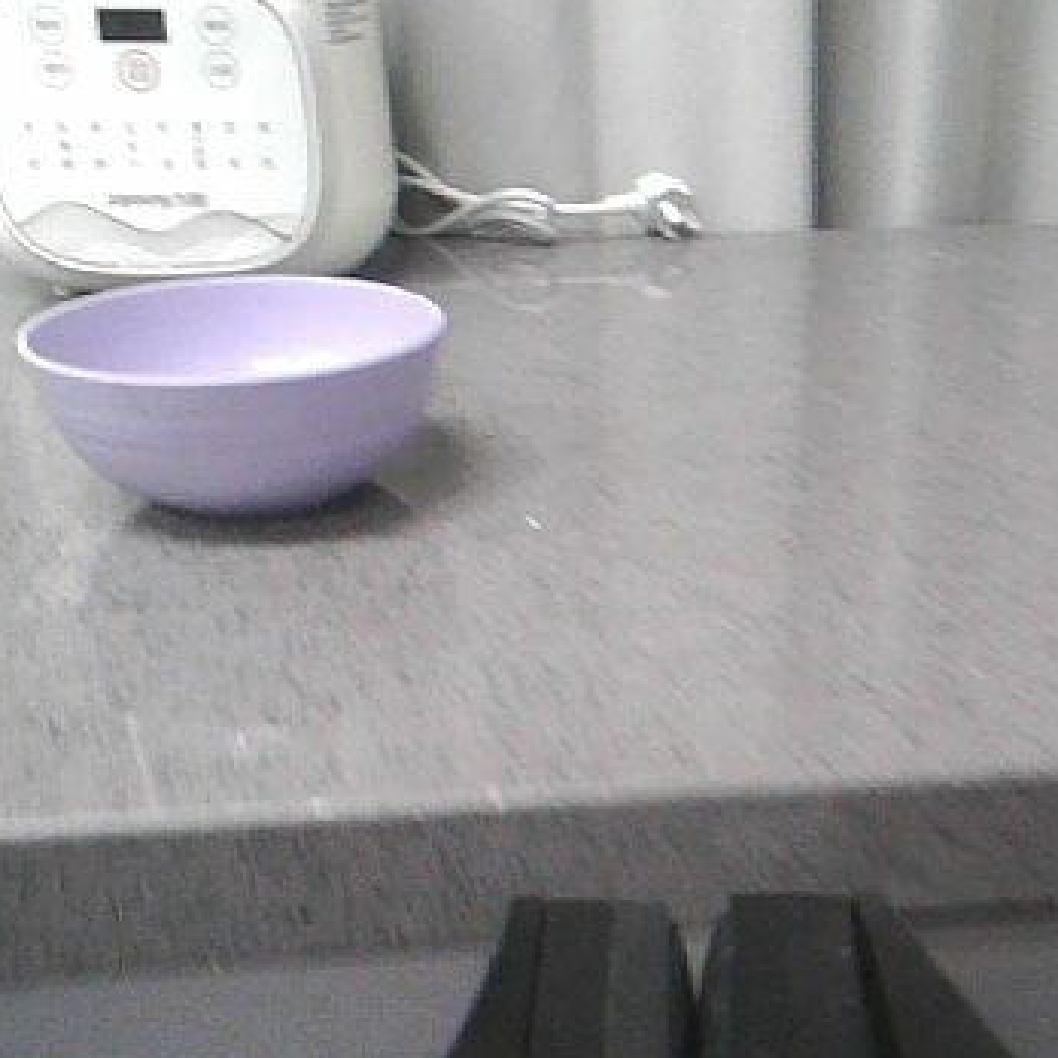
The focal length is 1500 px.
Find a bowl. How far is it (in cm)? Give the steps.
Pixel: (259, 393)
Opposite edges: (44, 393), (427, 393)
Apparent span = 427 - 44 = 383 px
True span: about 11.4 cm
Distance = focal length * true span / apparent span = 1500 * 11.4 / 383 = 44.6 cm
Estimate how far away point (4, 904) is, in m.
0.339
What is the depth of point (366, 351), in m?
0.544
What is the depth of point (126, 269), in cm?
71.8
